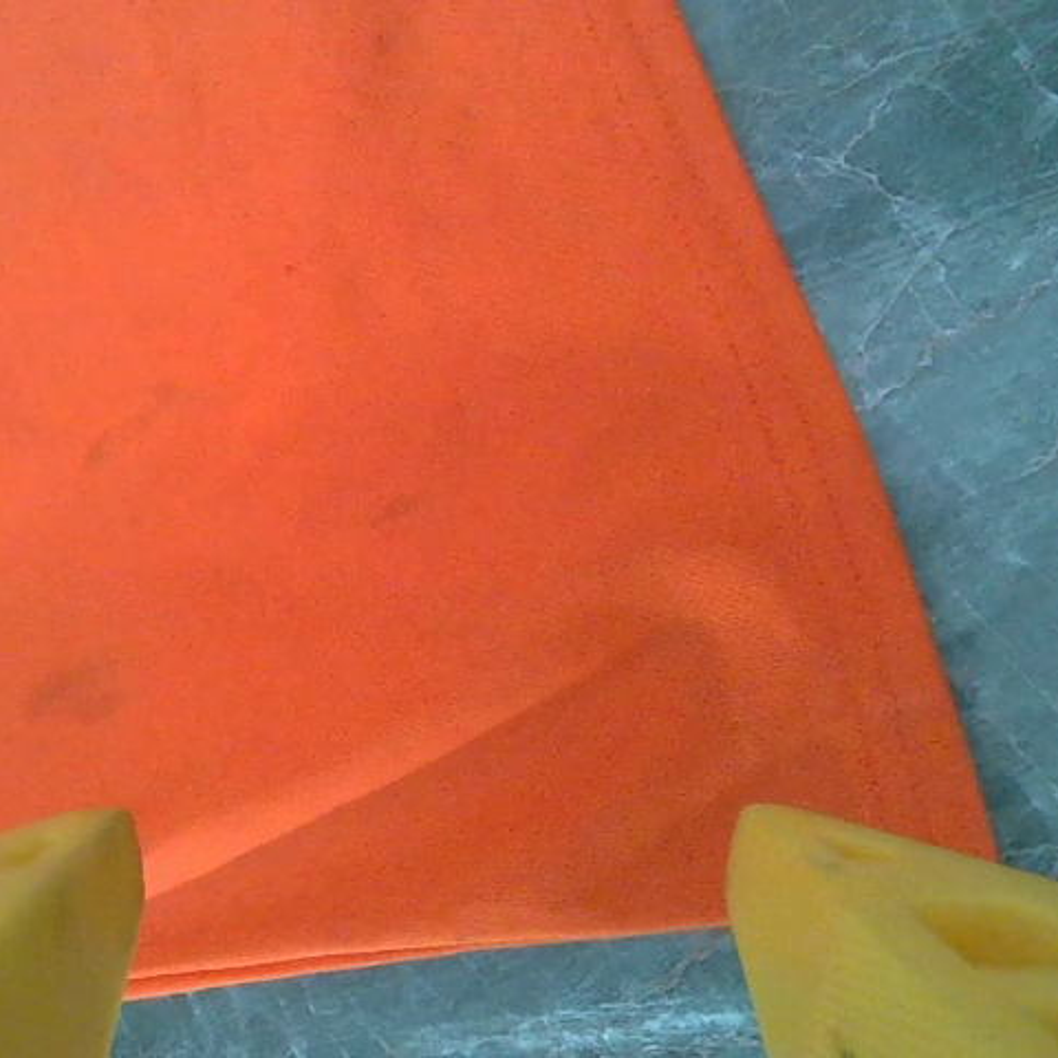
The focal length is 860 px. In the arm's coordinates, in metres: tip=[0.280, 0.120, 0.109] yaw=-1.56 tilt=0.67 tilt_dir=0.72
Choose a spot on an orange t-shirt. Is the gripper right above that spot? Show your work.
Orange t-shirt: at (285, 428)
Spot straight below the gripper: (643, 707)
Offset right in the picture ≈ -0.088 m
Offset up in the picture ≈ 0.064 m
Picture right, in the arm's axes = (cos(yaw), sin(yaw)) = (cos(-1.56), sin(-1.56)) = (0.011, -1.000)
Picture up, in the arm's axes = (-sin(yaw), cos(yaw)) = (1.000, 0.011)
Move = offset right × picture right + offset up × picture up = -0.088 × (0.011, -1.000) + 0.064 × (1.000, 0.011) = (0.063, 0.089) m
Goal = tip + move = (0.280, 0.120) + (0.063, 0.089) = (0.343, 0.209) m
Length of the move = √(0.063² + 0.089²) = 0.109 m
Lined up (within 0.02 m)? 0.109 ≥ 0.02, so no
